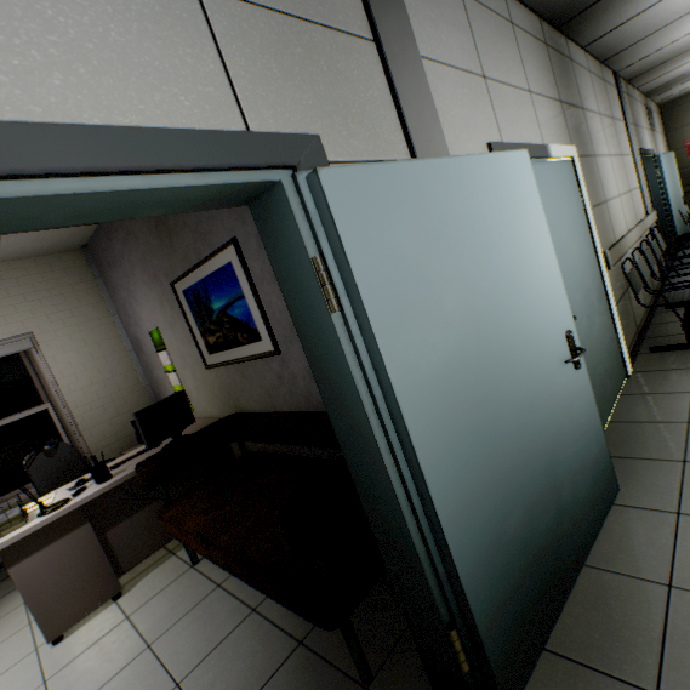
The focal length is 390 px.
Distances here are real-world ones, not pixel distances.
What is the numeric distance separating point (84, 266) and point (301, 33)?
5048mm

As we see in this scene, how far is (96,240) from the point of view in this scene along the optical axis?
15.5 feet

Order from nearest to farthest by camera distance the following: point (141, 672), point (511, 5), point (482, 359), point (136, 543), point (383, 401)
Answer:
point (383, 401) < point (482, 359) < point (141, 672) < point (511, 5) < point (136, 543)

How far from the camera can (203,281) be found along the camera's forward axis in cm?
331

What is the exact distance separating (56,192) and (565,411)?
2151 mm

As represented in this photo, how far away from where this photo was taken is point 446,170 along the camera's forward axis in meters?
1.52

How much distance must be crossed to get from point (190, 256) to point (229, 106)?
2.45 m

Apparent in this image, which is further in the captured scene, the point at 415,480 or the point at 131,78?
the point at 415,480

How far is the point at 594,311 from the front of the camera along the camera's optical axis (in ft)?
10.4

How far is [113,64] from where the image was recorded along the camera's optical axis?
888mm

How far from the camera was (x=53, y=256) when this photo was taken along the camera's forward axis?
4.97m

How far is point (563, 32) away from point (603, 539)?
4.44m

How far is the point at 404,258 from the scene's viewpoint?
4.32ft

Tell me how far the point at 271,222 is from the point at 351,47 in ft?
2.67

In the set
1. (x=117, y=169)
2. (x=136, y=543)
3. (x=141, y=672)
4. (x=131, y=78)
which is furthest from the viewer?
(x=136, y=543)

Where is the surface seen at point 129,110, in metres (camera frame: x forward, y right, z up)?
(0.90, -0.49, 0.53)

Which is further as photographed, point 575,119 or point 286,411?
point 575,119

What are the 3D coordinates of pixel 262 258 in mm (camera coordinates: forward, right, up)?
(2663, -557, 588)

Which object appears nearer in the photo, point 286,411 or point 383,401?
point 383,401

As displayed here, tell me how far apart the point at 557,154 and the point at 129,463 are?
4.45 metres

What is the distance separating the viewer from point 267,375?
3152 millimetres

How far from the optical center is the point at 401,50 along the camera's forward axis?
1.65 meters

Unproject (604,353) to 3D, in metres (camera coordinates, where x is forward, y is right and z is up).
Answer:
(3.19, 2.18, -0.07)
